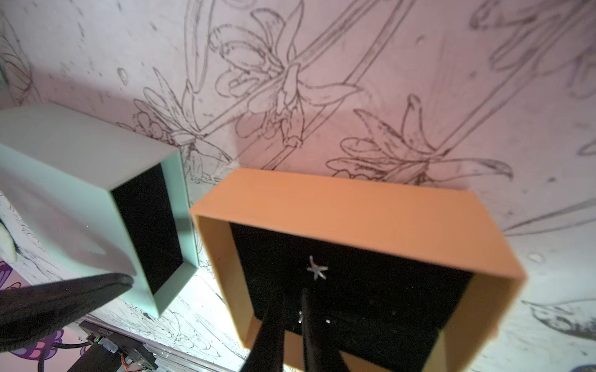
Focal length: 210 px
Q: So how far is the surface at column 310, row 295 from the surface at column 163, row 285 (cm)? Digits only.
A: 10.6
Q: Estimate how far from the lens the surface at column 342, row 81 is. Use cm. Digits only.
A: 6.5
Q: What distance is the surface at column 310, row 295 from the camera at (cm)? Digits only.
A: 8.7
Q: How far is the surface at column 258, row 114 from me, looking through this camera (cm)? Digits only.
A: 8.0
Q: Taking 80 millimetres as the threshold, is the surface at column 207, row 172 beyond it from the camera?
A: yes
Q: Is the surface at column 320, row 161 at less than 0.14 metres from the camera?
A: yes
